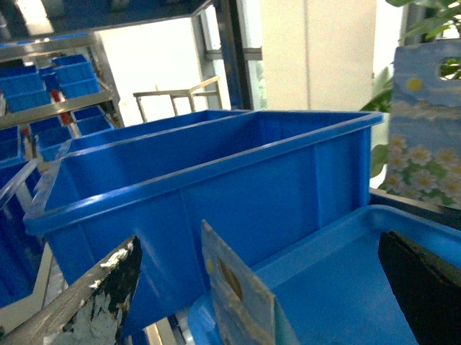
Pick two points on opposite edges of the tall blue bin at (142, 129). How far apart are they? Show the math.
Physical size ≈ 47.1 cm
Endpoints: (60, 149), (226, 110)
Size in the image = √((226 − 60)² + (149 − 110)²) = 171 px
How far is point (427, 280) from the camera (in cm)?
8.0
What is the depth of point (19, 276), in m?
0.490
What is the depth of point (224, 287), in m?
0.251
